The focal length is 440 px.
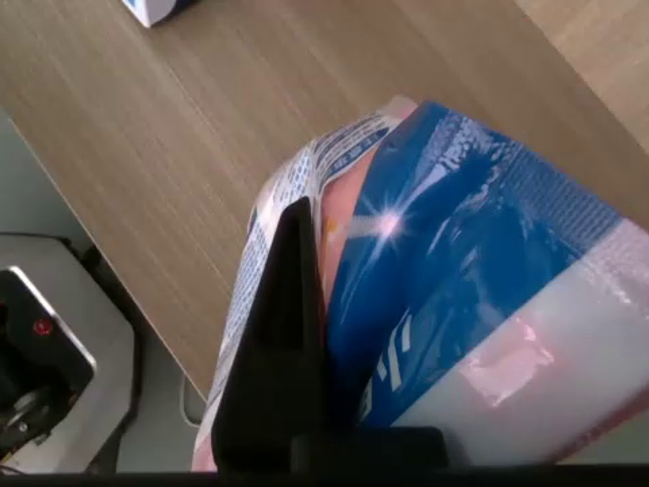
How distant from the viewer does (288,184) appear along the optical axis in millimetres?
137

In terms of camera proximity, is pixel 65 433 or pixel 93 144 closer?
pixel 93 144

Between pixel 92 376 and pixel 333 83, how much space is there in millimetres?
747

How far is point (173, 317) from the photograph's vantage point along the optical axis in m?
0.339

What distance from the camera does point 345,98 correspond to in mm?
409

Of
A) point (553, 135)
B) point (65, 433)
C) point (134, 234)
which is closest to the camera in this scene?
point (134, 234)

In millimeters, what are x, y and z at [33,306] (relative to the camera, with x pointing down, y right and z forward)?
(121, -561, 811)

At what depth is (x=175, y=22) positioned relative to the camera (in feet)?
1.278

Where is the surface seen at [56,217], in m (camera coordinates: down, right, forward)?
(-0.062, -0.630, 0.994)

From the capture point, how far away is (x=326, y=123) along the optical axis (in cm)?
39.9

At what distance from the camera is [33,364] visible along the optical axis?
0.816m

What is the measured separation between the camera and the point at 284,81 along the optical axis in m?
0.399

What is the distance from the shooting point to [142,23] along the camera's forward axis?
0.381m

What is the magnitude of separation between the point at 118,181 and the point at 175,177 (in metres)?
0.045

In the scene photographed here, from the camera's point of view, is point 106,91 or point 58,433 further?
point 58,433

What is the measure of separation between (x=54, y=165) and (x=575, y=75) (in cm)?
49.3

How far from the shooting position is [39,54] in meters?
0.356

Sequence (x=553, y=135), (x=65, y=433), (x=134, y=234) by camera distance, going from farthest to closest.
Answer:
(x=65, y=433)
(x=553, y=135)
(x=134, y=234)

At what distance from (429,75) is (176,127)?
24.4cm

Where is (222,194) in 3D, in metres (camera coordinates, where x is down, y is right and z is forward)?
(-0.041, -0.086, 0.366)

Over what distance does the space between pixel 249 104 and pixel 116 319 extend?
2.307 ft

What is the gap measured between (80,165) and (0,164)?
87.2 cm

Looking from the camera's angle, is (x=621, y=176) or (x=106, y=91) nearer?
(x=106, y=91)
